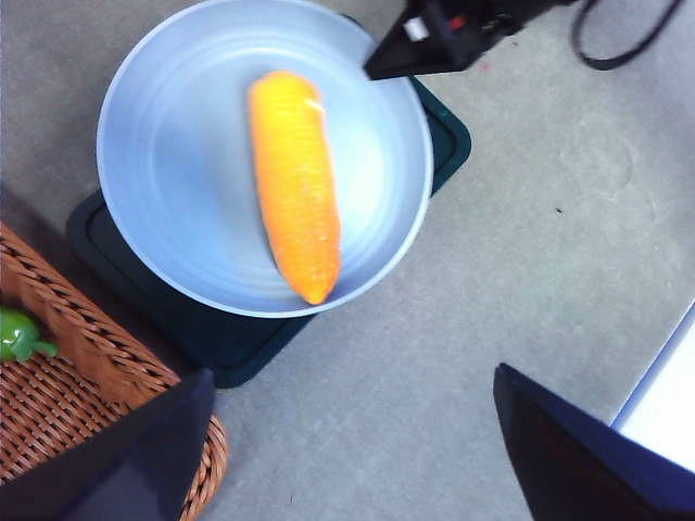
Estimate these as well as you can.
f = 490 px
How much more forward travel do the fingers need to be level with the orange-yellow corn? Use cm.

18.7 cm

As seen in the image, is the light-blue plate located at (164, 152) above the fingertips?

yes

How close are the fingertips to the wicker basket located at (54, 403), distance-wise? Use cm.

26.0 cm

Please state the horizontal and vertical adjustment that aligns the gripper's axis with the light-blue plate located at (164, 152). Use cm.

left 12.6 cm, up 2.4 cm

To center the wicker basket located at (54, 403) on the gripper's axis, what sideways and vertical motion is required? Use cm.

left 18.3 cm, down 11.4 cm

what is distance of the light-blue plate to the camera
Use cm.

32.5 cm

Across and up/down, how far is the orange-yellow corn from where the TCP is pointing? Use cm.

left 3.7 cm, up 1.2 cm

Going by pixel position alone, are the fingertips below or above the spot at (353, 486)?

above

